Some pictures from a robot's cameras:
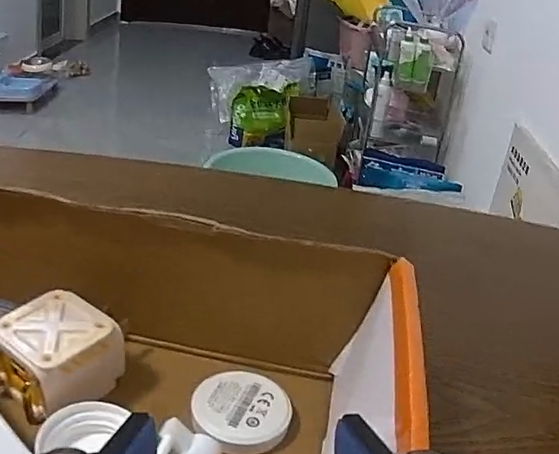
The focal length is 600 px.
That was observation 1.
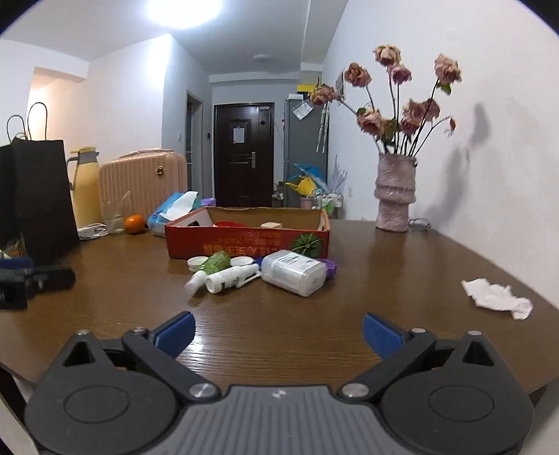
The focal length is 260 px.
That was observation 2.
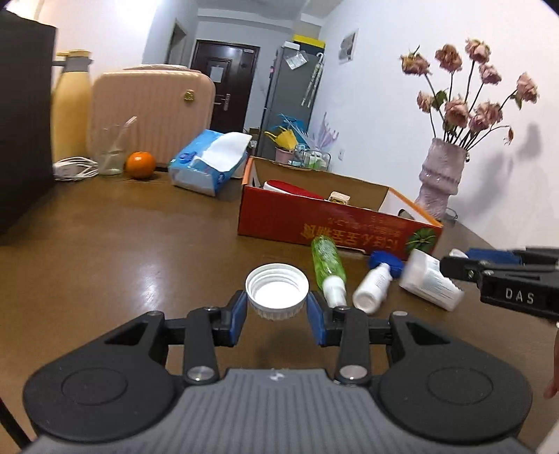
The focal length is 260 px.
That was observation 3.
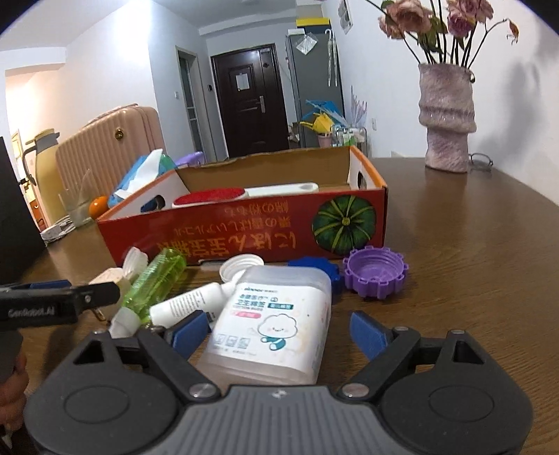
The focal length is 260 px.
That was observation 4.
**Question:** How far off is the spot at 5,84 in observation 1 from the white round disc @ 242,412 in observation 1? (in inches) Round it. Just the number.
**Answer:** 108

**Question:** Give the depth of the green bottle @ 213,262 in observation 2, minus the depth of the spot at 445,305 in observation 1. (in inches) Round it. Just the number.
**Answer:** 4

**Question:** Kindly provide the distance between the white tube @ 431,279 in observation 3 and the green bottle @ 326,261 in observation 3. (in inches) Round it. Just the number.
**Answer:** 5

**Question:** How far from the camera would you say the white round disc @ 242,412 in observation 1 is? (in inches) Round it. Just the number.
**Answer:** 9

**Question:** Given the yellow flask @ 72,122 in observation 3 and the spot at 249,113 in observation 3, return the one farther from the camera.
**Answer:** spot at 249,113 in observation 3

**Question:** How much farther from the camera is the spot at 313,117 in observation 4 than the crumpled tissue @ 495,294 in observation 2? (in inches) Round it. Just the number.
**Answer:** 87

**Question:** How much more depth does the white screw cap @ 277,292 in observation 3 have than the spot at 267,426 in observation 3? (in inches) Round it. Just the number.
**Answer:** 5

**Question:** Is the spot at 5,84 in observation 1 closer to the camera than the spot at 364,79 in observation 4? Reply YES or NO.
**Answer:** NO

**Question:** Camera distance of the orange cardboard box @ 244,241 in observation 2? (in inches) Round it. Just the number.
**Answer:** 19

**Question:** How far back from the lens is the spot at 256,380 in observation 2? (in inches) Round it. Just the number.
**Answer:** 9

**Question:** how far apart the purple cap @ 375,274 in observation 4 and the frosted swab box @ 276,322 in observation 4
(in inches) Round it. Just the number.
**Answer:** 4

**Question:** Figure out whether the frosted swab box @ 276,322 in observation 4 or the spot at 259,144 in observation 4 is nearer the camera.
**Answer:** frosted swab box @ 276,322 in observation 4

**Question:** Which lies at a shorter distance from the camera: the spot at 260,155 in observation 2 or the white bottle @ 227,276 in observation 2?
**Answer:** white bottle @ 227,276 in observation 2

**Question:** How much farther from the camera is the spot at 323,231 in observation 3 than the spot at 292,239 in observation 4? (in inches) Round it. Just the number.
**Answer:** 4

